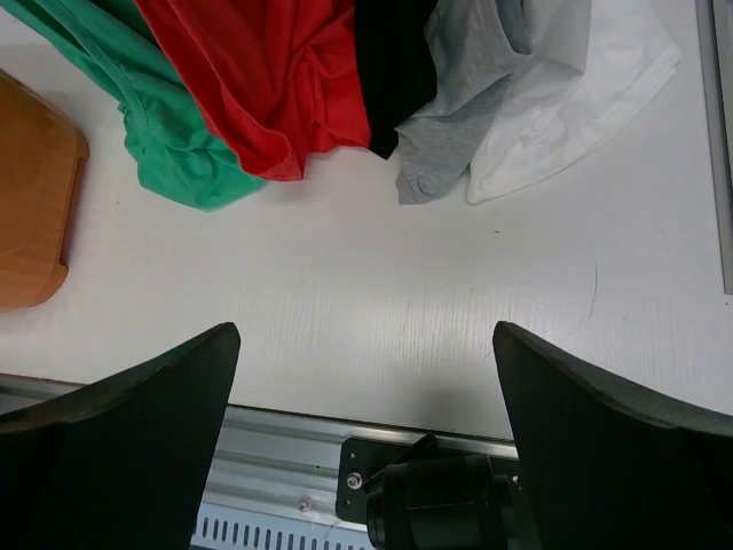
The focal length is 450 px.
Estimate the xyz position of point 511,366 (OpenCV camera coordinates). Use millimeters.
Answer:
(44, 26, 135)

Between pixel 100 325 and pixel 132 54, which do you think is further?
pixel 100 325

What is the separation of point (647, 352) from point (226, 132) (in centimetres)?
39.0

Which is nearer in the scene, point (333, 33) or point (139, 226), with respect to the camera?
point (333, 33)

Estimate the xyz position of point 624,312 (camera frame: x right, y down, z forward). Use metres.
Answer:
(0.222, 0.027, 0.383)

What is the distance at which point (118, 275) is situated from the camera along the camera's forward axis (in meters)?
0.48

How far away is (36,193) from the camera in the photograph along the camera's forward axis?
17.64 inches

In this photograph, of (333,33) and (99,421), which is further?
(333,33)

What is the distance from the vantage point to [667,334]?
374 mm

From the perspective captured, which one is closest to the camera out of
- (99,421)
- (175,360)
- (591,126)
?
(99,421)

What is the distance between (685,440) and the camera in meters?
0.06

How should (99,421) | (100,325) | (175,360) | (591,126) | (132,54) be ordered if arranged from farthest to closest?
(100,325) > (591,126) > (132,54) > (175,360) > (99,421)

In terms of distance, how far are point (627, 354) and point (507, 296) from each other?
4.29 inches

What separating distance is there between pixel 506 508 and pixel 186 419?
22.1 cm

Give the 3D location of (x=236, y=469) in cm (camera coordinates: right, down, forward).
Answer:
(-12.5, 17.9, 42.2)

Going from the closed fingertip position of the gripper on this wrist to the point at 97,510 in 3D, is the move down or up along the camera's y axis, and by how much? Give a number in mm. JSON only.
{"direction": "down", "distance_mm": 22}

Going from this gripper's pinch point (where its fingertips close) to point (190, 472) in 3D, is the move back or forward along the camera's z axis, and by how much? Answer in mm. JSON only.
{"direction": "back", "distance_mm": 37}

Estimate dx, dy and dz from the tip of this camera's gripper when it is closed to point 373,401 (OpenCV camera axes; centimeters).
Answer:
(0.7, 9.3, 26.1)

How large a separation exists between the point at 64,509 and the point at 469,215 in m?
0.39

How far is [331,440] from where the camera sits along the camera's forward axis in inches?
16.16

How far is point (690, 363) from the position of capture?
367mm

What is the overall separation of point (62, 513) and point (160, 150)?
1.489 ft

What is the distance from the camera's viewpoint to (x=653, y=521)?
0.226 feet

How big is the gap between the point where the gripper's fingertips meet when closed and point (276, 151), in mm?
264

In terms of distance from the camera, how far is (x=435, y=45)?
1.159 ft

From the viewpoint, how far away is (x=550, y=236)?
0.41 metres

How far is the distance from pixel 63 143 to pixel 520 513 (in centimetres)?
58.0
